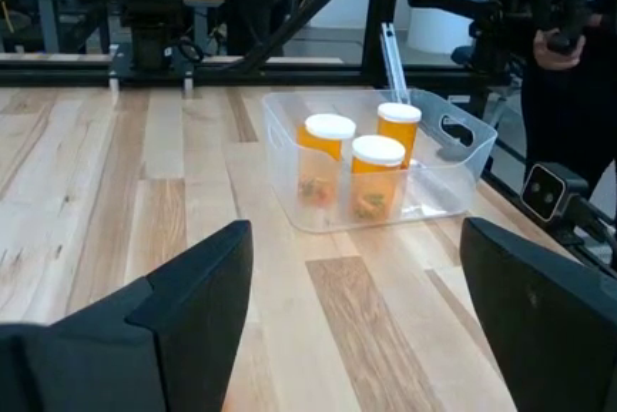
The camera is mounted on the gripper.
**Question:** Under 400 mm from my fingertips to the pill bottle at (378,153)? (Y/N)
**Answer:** Y.

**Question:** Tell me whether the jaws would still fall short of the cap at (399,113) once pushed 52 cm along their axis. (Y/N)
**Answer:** N.

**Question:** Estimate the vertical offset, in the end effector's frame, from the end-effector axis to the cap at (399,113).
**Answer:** 52 mm down.

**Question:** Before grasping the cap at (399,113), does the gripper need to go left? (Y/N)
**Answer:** N.

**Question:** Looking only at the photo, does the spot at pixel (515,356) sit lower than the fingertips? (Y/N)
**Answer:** Y.

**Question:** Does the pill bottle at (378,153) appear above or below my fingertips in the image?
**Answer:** Above.

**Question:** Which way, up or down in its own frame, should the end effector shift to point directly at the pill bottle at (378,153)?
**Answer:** Down.

